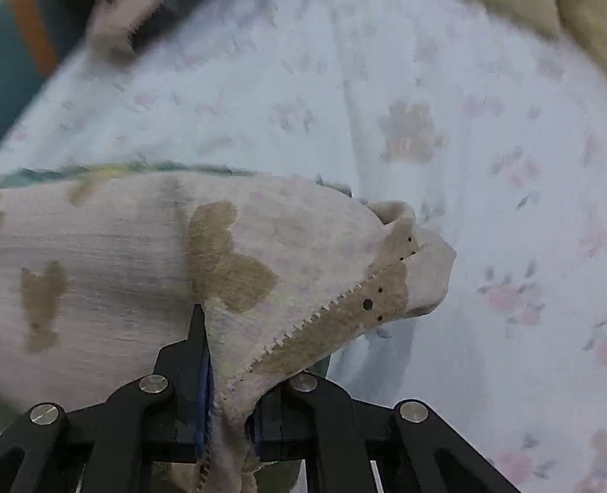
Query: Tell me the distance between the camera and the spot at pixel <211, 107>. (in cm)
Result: 31.7
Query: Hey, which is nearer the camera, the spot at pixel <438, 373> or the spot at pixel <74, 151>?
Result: spot at pixel <438, 373>
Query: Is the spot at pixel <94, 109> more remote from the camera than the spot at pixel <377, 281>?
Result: Yes
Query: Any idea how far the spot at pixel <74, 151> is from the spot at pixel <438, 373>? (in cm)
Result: 39.2
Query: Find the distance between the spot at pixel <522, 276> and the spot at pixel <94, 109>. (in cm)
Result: 46.2
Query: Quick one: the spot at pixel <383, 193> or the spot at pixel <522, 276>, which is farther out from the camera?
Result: spot at pixel <383, 193>
